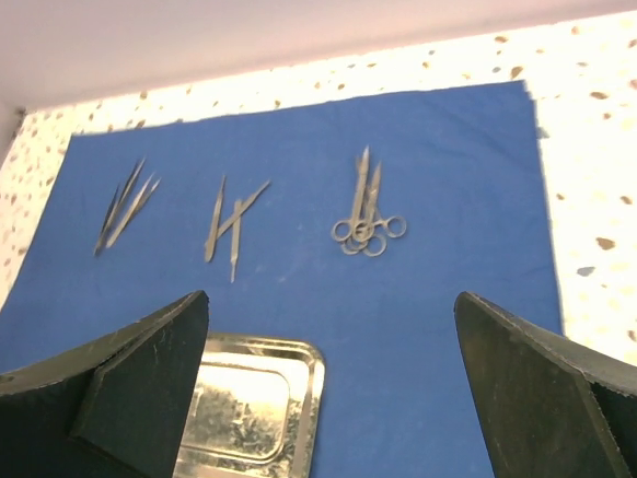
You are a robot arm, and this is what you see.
What is the Euclidean distance between the surface at (388, 363) and the surface at (162, 229)? Report lengths in millimeters. -> 376 millimeters
Does the surface at (312, 177) appear deeper in the image than the surface at (403, 270)? -> Yes
Which one's further back, the surface at (268, 28) or the surface at (388, 363)? -> The surface at (268, 28)
Estimate the distance between the camera and the surface at (66, 207). Report lengths in millimeters. -> 708 millimeters
Please report the distance between the lens and the surface at (162, 229). Report lengths in millimeters. -> 626 millimeters
How far off is the surface at (607, 235) from whoever took this picture? Report lengths in millimeters. -> 442 millimeters
Determine the distance from the surface at (268, 28) to the surface at (66, 207). Report lengths in millimeters. -> 431 millimeters
Calculate the distance from the surface at (607, 235) to the surface at (312, 177). Report lengths in millimeters. -> 357 millimeters
